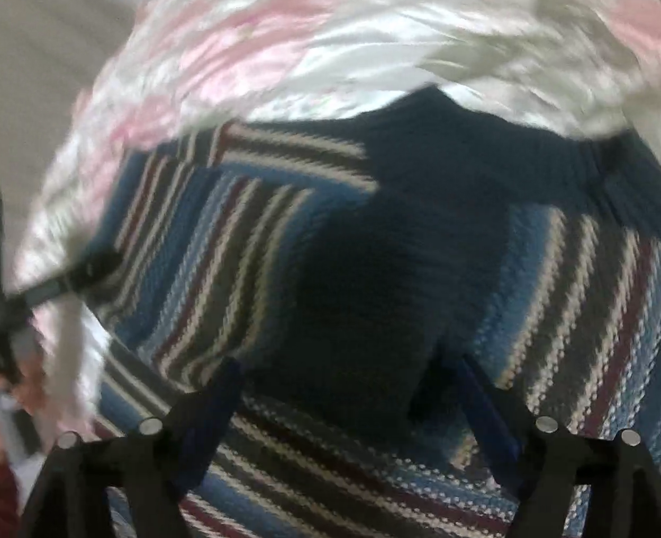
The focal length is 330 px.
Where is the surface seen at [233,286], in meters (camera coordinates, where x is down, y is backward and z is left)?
(0.011, -0.195, 0.060)

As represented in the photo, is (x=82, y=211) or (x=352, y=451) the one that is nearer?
(x=352, y=451)

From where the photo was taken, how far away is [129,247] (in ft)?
0.787

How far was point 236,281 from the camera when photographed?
194 mm

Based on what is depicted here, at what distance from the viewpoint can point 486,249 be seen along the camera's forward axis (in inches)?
5.68

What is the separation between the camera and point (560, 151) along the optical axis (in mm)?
135

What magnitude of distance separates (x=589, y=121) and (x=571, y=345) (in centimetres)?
12.8

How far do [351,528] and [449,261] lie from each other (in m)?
0.151

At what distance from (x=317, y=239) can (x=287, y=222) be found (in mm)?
25

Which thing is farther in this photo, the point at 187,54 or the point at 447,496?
the point at 187,54

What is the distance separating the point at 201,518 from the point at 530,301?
9.64 inches

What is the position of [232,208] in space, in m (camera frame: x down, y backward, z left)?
(-0.040, -0.210, 0.066)

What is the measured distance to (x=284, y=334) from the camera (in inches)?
6.74

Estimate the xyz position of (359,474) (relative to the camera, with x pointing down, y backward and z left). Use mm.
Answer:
(102, -140, -13)

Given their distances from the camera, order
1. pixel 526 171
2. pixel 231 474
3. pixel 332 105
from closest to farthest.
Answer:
pixel 526 171 → pixel 231 474 → pixel 332 105

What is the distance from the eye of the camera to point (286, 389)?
16.3 cm

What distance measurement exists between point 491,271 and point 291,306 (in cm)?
10.4

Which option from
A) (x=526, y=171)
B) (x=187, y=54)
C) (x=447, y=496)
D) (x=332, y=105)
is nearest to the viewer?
(x=447, y=496)

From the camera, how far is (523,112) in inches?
5.88

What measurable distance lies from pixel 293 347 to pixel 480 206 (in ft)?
0.395

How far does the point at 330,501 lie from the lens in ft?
0.461

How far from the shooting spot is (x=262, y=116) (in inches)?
9.03

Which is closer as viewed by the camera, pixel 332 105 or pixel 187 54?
pixel 332 105
